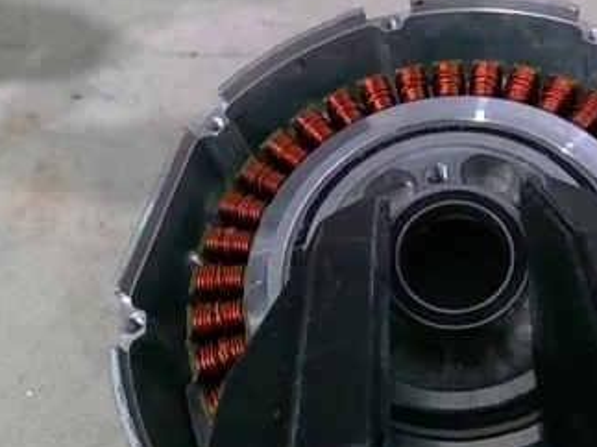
Next: the silver motor housing at pixel column 470, row 261 or the spot at pixel column 41, row 28, which is closer to the camera? Reply in plain English.

Of the spot at pixel column 41, row 28 and the silver motor housing at pixel column 470, row 261, the one nearer the lens is the silver motor housing at pixel column 470, row 261.

Next: the spot at pixel column 492, row 270 or the spot at pixel column 161, row 119, which is closer to the camera? Reply in plain English.

Of the spot at pixel column 161, row 119 and the spot at pixel column 492, row 270, the one nearer the lens is the spot at pixel column 492, row 270.

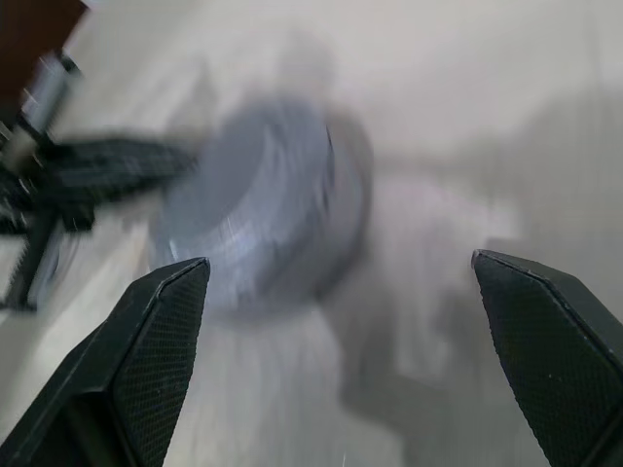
Next: the spot at pixel column 22, row 273 or the spot at pixel column 410, row 321, which is closer to the camera? Reply in plain English.

Of the spot at pixel column 410, row 321 and the spot at pixel column 22, row 273, the one nearer the lens is the spot at pixel column 410, row 321.

Next: the spot at pixel column 616, row 218 or the blurred puck at pixel column 262, row 204, which is closer to the camera? Reply in plain English.

Of the blurred puck at pixel column 262, row 204 and the spot at pixel column 616, row 218, the one nearer the lens is the spot at pixel column 616, row 218.

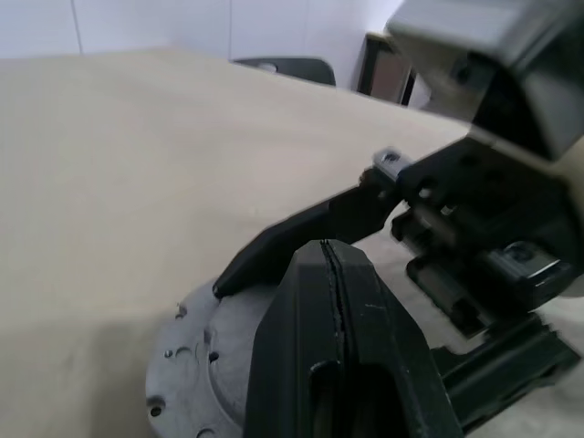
Next: the spot at pixel column 362, row 267 or the round light-grey disc at pixel column 197, row 351, which is closer to the camera? Reply in plain English.

Of the round light-grey disc at pixel column 197, row 351 and the spot at pixel column 362, row 267, the one nearer the lens is the spot at pixel column 362, row 267.

Next: the spot at pixel column 470, row 408 or the spot at pixel column 94, row 399, which is closer to the camera? Reply in plain English.

Of the spot at pixel column 94, row 399 and the spot at pixel column 470, row 408, the one nearer the lens is the spot at pixel column 470, row 408.

